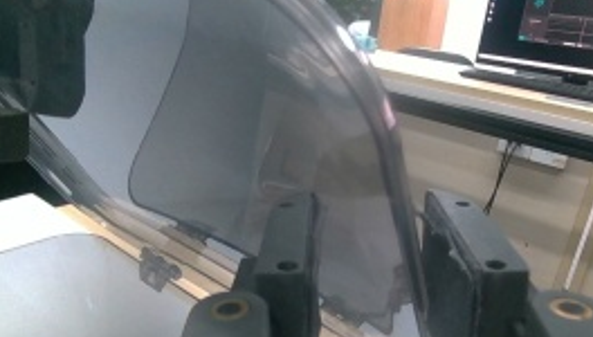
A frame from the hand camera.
Q1. Pixel x=452, y=147 is how far from the camera? [m] Tell me briefly.
A1. Looks like 1.34 m.

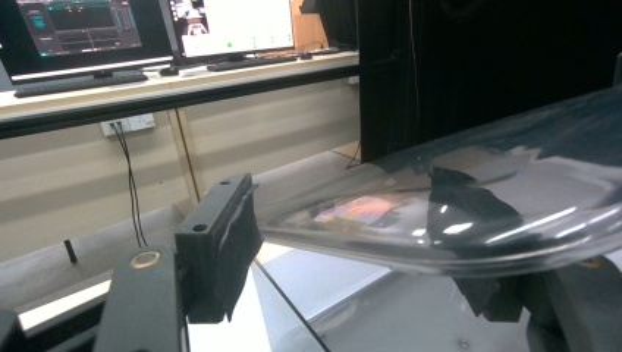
Q2. Pixel x=56, y=185 is how far from the camera? [m] Tell me briefly.
A2. Looks like 1.09 m.

